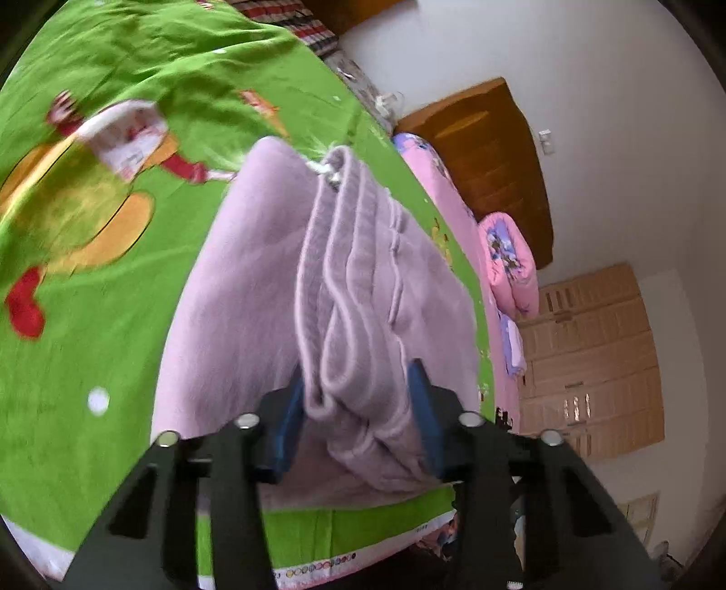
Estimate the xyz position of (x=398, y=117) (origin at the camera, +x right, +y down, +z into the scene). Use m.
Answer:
(0.210, -1.023, 1.339)

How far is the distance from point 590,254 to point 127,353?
3274 millimetres

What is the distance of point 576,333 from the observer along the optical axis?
2.286 meters

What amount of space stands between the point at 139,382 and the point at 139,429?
0.065ft

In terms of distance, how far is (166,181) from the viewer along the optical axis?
4.30 inches

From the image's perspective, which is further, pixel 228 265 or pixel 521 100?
pixel 521 100

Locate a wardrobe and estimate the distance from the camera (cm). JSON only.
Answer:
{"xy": [590, 359], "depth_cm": 207.1}

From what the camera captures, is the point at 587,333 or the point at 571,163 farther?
the point at 587,333

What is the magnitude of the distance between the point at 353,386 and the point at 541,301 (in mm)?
3295

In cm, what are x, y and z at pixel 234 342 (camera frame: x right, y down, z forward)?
(-5.0, 1.7, 10.1)

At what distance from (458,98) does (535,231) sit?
1.247m

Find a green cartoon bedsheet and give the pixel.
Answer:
(91, 318)

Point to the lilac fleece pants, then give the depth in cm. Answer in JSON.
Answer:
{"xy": [254, 291], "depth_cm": 11.3}

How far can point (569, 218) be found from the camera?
182.4cm

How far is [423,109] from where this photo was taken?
1262mm

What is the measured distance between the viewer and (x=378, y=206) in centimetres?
16.0

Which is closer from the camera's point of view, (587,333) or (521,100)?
(521,100)

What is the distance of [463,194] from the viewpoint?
1591 mm

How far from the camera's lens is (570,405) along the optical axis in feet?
6.613

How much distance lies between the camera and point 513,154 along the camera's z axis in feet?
4.369
